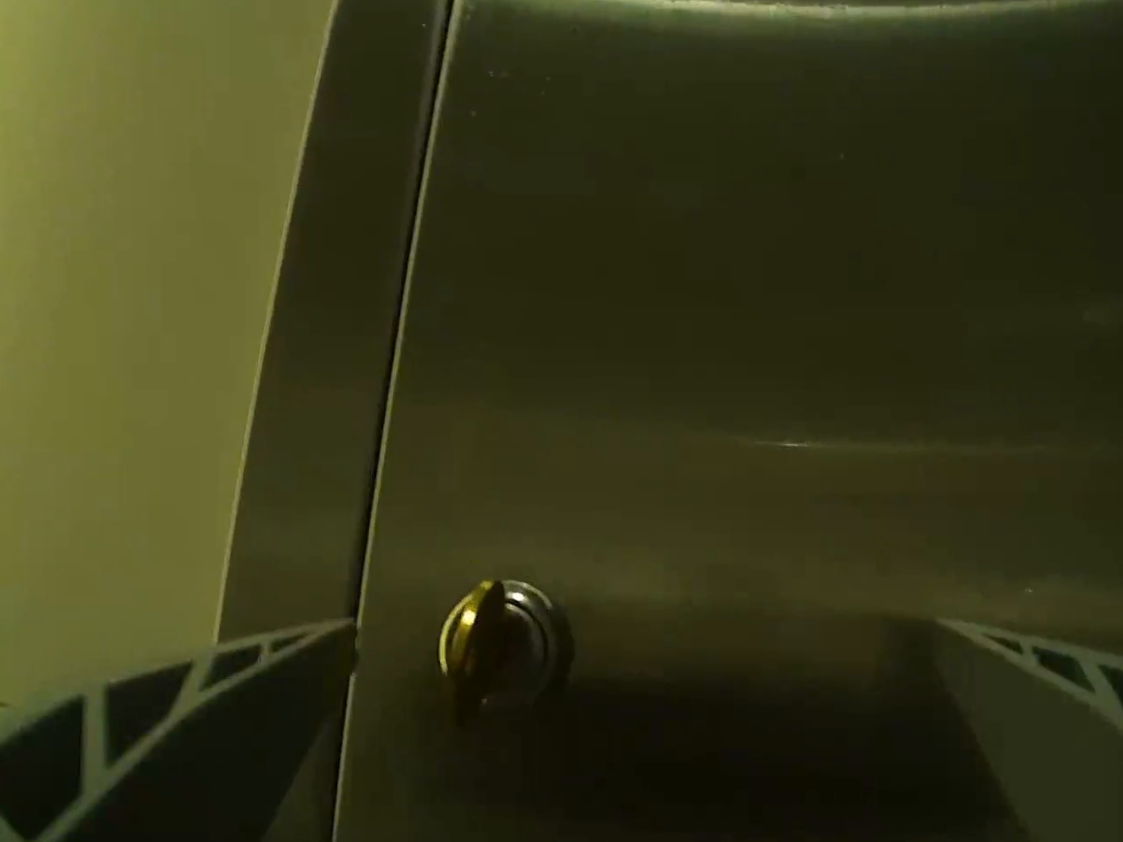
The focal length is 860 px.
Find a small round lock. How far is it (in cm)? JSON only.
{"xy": [537, 640], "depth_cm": 14.0}
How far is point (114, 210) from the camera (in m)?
0.171
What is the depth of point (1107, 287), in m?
0.147
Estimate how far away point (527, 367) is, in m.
0.152
